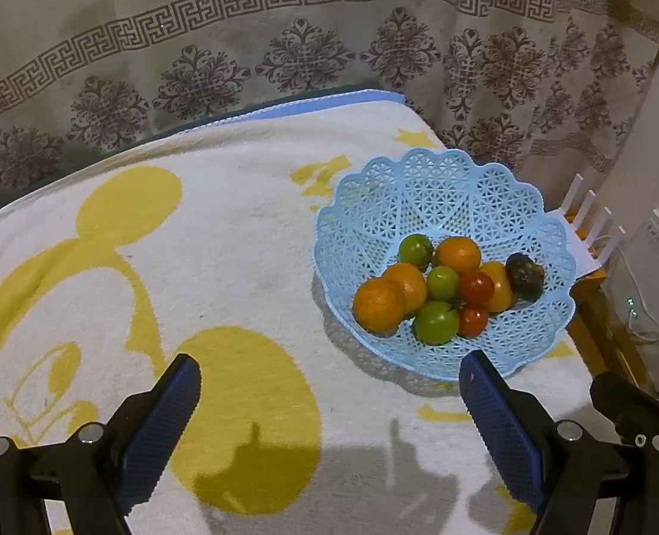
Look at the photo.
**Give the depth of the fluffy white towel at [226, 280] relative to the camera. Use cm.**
Approximately 32.4 cm.

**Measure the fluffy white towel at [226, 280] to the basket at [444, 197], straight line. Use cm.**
About 21.9 cm, straight-line.

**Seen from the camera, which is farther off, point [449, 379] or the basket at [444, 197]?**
The basket at [444, 197] is further.

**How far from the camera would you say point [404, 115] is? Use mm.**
443 mm, roughly.

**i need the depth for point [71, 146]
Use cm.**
Looks like 44.1 cm.

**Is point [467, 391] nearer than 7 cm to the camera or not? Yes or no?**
no

